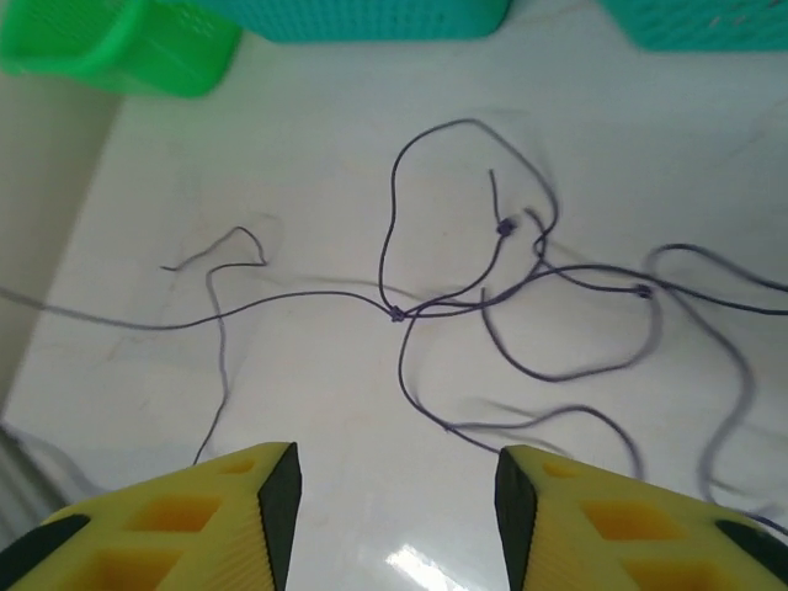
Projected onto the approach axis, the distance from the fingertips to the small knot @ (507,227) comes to 17 cm.
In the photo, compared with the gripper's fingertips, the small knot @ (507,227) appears higher.
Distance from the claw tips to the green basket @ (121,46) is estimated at 35 cm.
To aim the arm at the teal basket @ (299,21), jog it 6 cm left and 9 cm up.
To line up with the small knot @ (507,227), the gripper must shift right.
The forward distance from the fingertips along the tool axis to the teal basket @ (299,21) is 28 cm.
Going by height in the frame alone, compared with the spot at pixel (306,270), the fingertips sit lower.
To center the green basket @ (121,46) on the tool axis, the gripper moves 19 cm left and 8 cm up.
